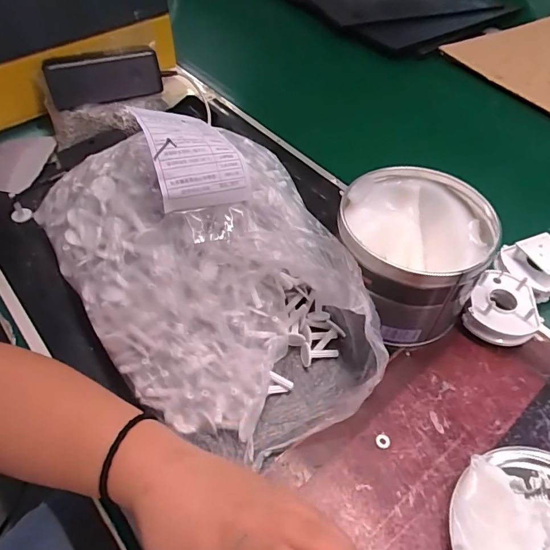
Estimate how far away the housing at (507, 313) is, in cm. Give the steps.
Endpoints: (461, 318), (540, 318)
Physical size ≈ 7.3 cm
Size in the image = 540 − 461 = 79 px
Focal length ≈ 440 px
Distance from the camera = focal length × physical size / size in the image = 440 × 7.3 / 79 = 40.7 cm
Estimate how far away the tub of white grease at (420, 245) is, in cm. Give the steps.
Endpoints: (416, 166), (416, 347)
Physical size ≈ 16.3 cm
Size in the image = 347 − 166 = 181 px
Distance from the camera = focal length × physical size / size in the image = 440 × 16.3 / 181 = 39.6 cm
